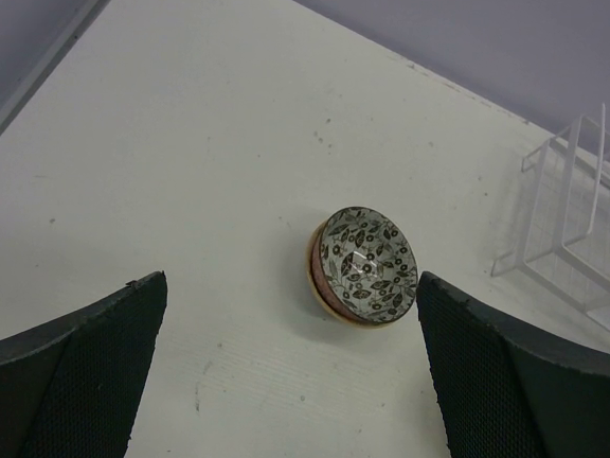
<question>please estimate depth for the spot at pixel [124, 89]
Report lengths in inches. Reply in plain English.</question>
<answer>The spot at pixel [124, 89] lies at roughly 18.5 in from the camera.</answer>
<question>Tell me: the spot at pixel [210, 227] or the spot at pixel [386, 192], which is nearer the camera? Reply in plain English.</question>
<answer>Between the spot at pixel [210, 227] and the spot at pixel [386, 192], the one more in the foreground is the spot at pixel [210, 227].</answer>
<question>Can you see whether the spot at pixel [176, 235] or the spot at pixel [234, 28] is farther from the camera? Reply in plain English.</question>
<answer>Of the pair the spot at pixel [176, 235] and the spot at pixel [234, 28], the one farther out is the spot at pixel [234, 28].</answer>
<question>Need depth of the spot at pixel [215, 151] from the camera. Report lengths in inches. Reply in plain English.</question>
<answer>Relative to the camera, the spot at pixel [215, 151] sits at a depth of 18.7 in.</answer>
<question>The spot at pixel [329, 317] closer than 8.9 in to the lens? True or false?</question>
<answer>false</answer>
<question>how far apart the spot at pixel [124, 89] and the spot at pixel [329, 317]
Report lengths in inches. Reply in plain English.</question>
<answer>The spot at pixel [124, 89] and the spot at pixel [329, 317] are 13.5 in apart.</answer>
